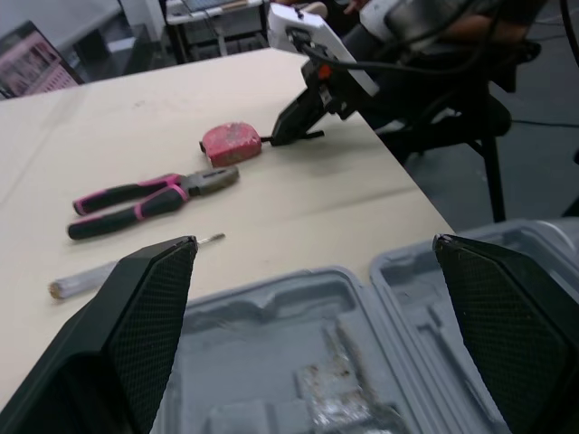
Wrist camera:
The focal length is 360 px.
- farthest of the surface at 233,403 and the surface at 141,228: the surface at 141,228
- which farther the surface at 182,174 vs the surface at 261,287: the surface at 182,174
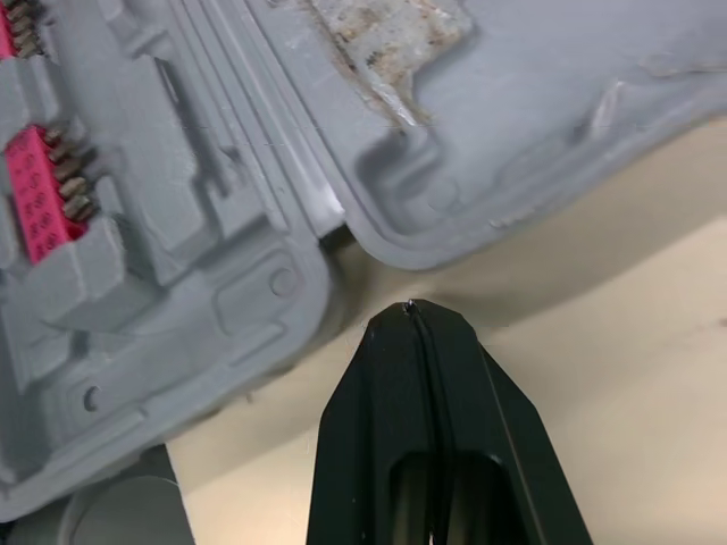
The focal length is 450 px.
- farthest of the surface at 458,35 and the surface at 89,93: the surface at 89,93
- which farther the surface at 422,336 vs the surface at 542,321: the surface at 542,321
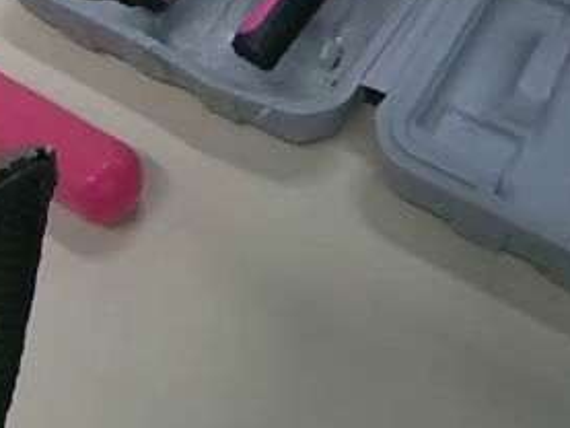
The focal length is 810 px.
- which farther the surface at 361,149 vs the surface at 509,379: the surface at 361,149
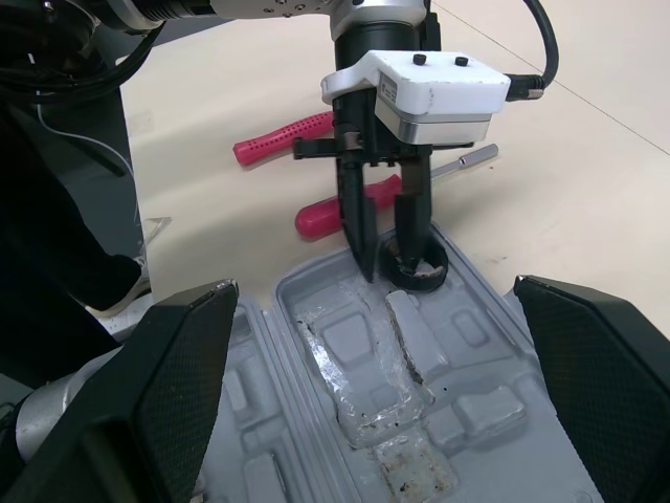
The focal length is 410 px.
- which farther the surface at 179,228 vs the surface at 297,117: the surface at 297,117
